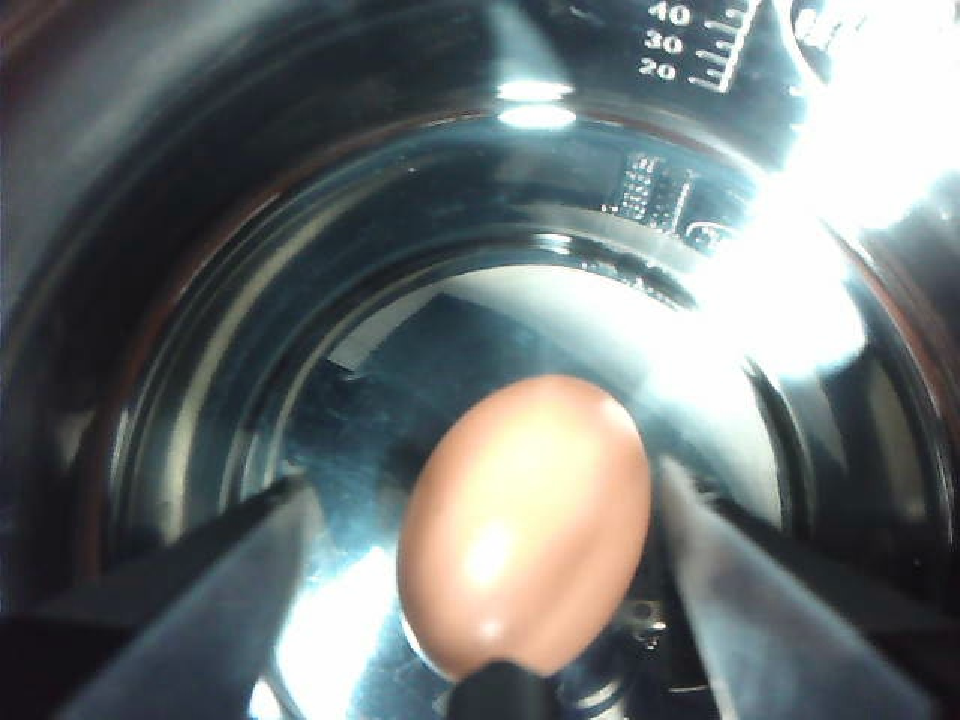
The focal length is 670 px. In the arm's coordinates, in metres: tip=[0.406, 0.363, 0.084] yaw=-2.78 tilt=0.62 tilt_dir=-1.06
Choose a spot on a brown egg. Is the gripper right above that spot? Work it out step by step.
Brown egg: pixel (527, 524)
Where the gripper would land: (491, 488)
Error right in the picture ≈ 0.008 m
Error up in the picture ≈ -0.006 m
Picture right, in the arm's axes = (cos(yaw), sin(yaw)) = (cos(-2.78), sin(-2.78)) = (-0.935, -0.354)
Picture up, in the arm's axes = (-sin(yaw), cos(yaw)) = (0.354, -0.935)
Move = error right × picture right + error up × picture up = 0.008 × (-0.935, -0.354) + (-0.006) × (0.354, -0.935) = (-0.010, 0.003) m
New position = tip + move = (0.406, 0.363) + (-0.010, 0.003) = (0.396, 0.366) m
Length of the move = √((-0.010)² + 0.003²) = 0.010 m
Lined up (within 0.02 m)? 0.010 < 0.02, so yes
